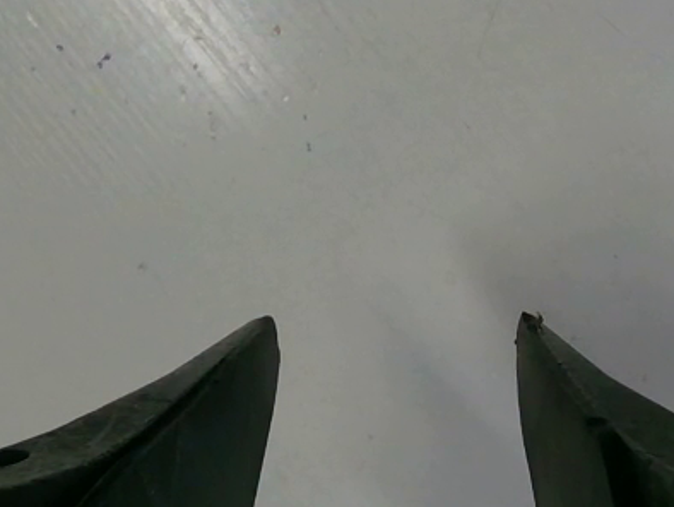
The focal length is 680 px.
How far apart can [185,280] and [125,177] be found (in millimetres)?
43

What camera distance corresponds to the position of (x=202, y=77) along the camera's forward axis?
0.778ft

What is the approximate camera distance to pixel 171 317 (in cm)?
26.7

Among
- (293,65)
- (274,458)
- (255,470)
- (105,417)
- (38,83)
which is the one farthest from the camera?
(274,458)

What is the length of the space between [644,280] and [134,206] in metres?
0.185

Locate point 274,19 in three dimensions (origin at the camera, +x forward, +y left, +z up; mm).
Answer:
(226, 20, 78)

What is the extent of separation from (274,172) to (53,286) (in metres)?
0.102

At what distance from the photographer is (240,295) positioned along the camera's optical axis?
0.846 feet

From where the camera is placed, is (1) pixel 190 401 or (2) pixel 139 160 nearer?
(1) pixel 190 401

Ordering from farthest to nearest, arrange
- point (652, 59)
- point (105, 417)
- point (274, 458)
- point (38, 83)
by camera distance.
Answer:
point (274, 458) > point (38, 83) > point (652, 59) > point (105, 417)

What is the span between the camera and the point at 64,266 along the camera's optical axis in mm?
270

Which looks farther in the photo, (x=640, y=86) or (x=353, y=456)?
(x=353, y=456)

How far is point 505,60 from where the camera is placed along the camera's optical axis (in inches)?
8.40

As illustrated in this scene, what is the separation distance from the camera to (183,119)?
24.3cm

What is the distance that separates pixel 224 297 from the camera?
26.0cm

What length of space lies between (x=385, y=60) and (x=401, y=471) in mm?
156

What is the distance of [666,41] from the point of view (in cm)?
20.1

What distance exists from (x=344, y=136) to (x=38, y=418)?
178 millimetres

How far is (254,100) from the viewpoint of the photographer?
0.772ft

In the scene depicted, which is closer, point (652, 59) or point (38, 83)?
point (652, 59)

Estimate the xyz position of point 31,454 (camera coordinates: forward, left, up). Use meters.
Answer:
(0.083, 0.036, -0.024)

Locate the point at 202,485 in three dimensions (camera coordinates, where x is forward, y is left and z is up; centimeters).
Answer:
(10.3, 2.0, -3.4)

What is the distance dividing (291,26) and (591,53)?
98 mm
